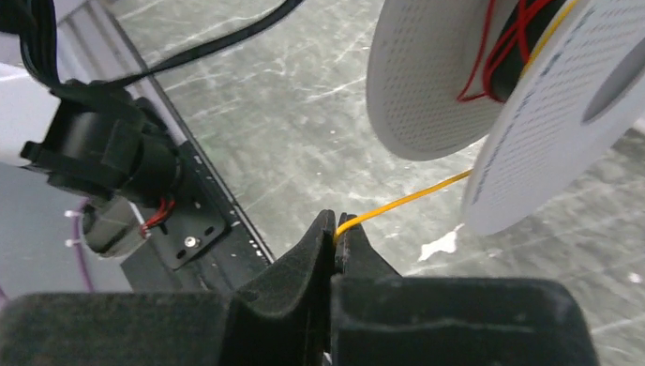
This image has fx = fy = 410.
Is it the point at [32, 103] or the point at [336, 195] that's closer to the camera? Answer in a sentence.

Between the point at [32, 103] and the point at [336, 195], the one more in the foreground is the point at [32, 103].

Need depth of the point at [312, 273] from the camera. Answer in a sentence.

The estimated depth of the point at [312, 273] from the camera is 9.2 cm.

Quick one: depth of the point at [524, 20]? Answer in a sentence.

The point at [524, 20] is at a depth of 16.4 cm.

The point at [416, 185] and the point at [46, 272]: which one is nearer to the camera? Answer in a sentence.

Between the point at [46, 272] and the point at [416, 185], the nearer to the camera turns out to be the point at [416, 185].

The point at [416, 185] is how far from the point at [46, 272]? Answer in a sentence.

The Euclidean distance from the point at [46, 272] to the point at [416, 185] measures 39.8 cm.

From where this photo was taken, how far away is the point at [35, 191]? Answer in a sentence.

The z-distance from the camera to the point at [35, 191] is 49.1 cm.

